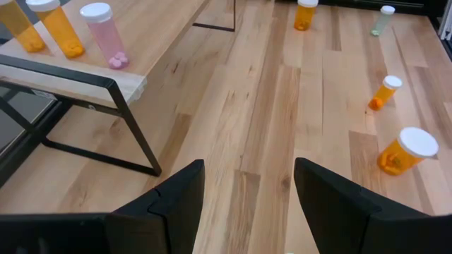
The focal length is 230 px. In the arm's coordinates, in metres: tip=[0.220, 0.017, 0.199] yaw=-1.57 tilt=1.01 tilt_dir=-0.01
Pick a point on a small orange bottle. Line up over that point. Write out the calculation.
Small orange bottle: pixel (393, 83)
Spot straight below the gripper: (232, 252)
Error right in the picture ≈ 0.259 m
Error up in the picture ≈ 0.233 m
Picture right, in the arm's axes = (cos(yaw), sin(yaw)) = (cos(-1.57), sin(-1.57)) = (0.001, -1.000)
Picture up, in the arm's axes = (-sin(yaw), cos(yaw)) = (1.000, 0.001)
Move = error right × picture right + error up × picture up = 0.259 × (0.001, -1.000) + 0.233 × (1.000, 0.001) = (0.233, -0.259) m
New position = tip + move = (0.220, 0.017) + (0.233, -0.259) = (0.453, -0.242) m
Distance to move = √(0.233² + (-0.259)²) = 0.348 m
Lined up to begin with (within 0.02 m)? 0.348 ≥ 0.02, so no
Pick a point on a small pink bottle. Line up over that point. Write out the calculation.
Small pink bottle: pixel (96, 13)
Spot straight below the gripper: (232, 252)
Error right in the picture ≈ -0.132 m
Error up in the picture ≈ 0.158 m
Picture right, in the arm's axes = (cos(yaw), sin(yaw)) = (cos(-1.57), sin(-1.57)) = (0.001, -1.000)
Picture up, in the arm's axes = (-sin(yaw), cos(yaw)) = (1.000, 0.001)
Move = error right × picture right + error up × picture up = -0.132 × (0.001, -1.000) + 0.158 × (1.000, 0.001) = (0.158, 0.132) m
New position = tip + move = (0.220, 0.017) + (0.158, 0.132) = (0.378, 0.149) m
Distance to move = √(0.158² + 0.132²) = 0.206 m
Lined up to begin with (within 0.02 m)? 0.206 ≥ 0.02, so no
